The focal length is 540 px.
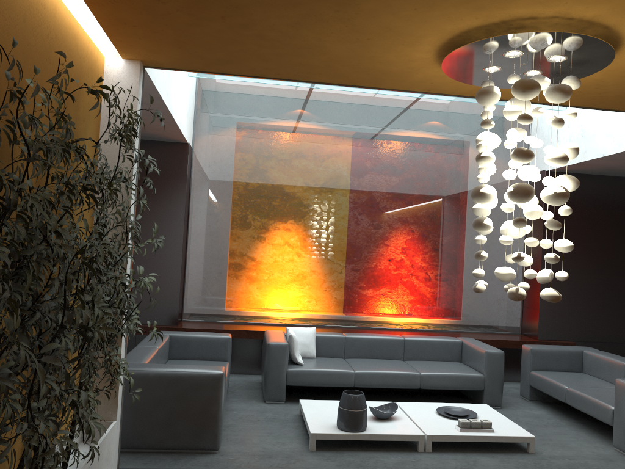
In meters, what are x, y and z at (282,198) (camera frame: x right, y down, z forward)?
(-0.42, -0.52, 7.72)

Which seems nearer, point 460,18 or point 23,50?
point 23,50

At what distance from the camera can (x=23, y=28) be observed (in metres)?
2.54

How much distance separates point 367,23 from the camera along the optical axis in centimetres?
308

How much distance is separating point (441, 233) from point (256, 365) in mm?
3281

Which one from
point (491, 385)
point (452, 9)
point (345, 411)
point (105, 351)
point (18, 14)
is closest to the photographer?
point (18, 14)

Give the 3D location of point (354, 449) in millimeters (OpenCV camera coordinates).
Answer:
(361, 1852, 4672)

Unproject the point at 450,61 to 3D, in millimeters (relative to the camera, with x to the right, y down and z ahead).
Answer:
(869, -1089, 3418)

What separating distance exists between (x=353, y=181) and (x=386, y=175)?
497mm

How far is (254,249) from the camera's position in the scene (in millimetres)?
7657

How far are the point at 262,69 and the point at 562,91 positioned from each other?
6.74ft

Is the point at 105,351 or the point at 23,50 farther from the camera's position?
the point at 105,351

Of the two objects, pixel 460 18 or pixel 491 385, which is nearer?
pixel 460 18

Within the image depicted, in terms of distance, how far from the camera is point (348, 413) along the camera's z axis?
4.66 meters

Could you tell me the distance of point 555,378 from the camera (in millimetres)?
6164

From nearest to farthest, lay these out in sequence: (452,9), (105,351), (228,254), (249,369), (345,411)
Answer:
(452,9) < (105,351) < (345,411) < (249,369) < (228,254)

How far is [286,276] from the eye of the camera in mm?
7702

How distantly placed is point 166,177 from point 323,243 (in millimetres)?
2356

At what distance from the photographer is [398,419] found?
5.10 metres

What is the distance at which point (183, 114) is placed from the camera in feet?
21.2

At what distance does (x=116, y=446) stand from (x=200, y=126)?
4.78m

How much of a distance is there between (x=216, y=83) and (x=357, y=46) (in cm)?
462

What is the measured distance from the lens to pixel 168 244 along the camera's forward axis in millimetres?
7048
